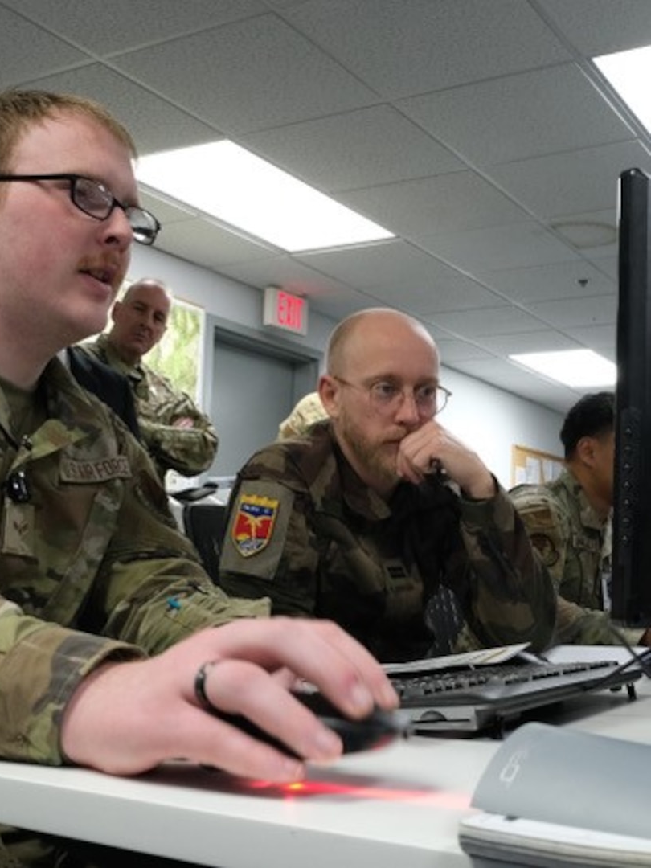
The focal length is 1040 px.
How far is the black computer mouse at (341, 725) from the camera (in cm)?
54.0
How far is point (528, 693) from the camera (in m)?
0.81
